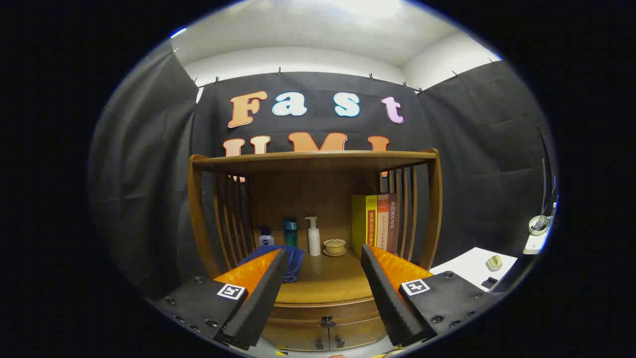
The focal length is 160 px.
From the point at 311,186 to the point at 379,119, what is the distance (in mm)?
920

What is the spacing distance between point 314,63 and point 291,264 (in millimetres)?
1851

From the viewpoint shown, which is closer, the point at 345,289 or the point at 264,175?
the point at 345,289

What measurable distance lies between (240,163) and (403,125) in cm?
131.1

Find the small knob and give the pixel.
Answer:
[327,320]

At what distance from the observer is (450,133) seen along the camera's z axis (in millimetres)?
1021

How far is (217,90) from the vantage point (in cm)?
97.3

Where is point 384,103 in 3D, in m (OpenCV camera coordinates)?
(0.539, -0.817, 1.165)

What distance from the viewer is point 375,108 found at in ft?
3.769

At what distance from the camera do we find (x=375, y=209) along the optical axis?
503 mm

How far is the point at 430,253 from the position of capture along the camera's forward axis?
31.0cm

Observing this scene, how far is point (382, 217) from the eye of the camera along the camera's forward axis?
0.503 m

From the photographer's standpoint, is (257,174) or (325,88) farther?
(325,88)

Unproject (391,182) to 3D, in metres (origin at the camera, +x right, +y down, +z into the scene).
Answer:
(0.267, -0.014, 0.583)

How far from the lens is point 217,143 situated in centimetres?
96.1

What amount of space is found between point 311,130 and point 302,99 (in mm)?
324

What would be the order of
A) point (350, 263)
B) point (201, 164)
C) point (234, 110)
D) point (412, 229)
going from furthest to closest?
point (234, 110) > point (350, 263) > point (412, 229) > point (201, 164)

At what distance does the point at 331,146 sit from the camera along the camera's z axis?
105.9cm
